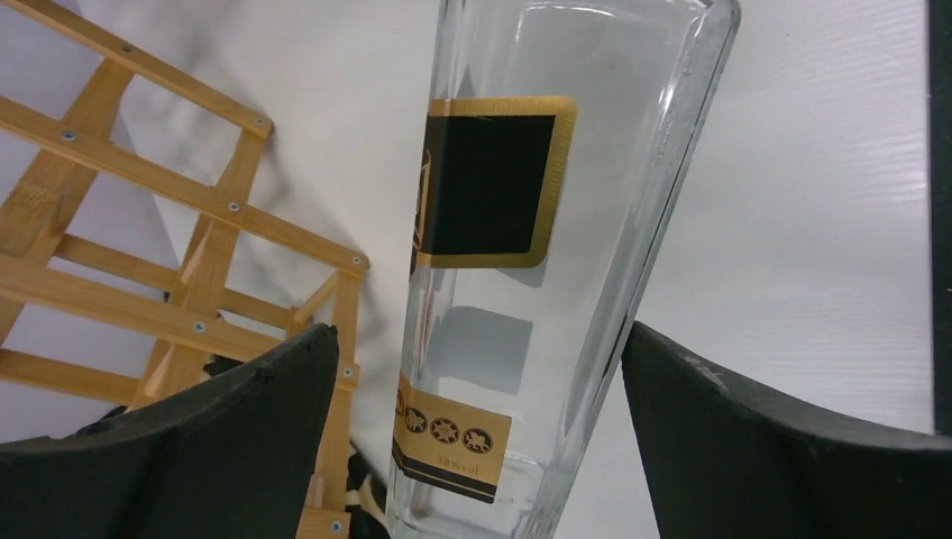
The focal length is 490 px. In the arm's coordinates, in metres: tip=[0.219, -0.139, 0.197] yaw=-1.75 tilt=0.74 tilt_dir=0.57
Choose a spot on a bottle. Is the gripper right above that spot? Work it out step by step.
Bottle: at (573, 87)
Going straight down, the gripper lands at: (477, 331)
Offset right in the image ≈ 0.029 m
Offset up in the image ≈ 0.070 m
Image right, in the arm's axes = (cos(yaw), sin(yaw)) = (cos(-1.75), sin(-1.75)) = (-0.178, -0.984)
Image up, in the arm's axes = (-sin(yaw), cos(yaw)) = (0.984, -0.178)
Move = offset right * image right + offset up * image up = 0.029 * (-0.178, -0.984) + 0.070 * (0.984, -0.178) = (0.064, -0.041) m
New position = tip + move = (0.219, -0.139) + (0.064, -0.041) = (0.283, -0.180) m
Length of the move = sqrt(0.064^2 + (-0.041)^2) = 0.076 m
Lined up (within 0.02 m)? 0.076 >= 0.02, so no
